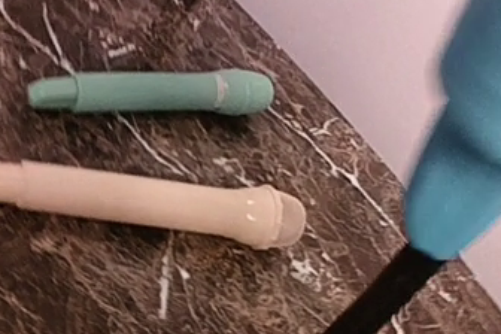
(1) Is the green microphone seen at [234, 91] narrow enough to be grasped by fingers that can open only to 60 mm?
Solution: yes
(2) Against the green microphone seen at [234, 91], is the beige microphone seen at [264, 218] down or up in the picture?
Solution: down
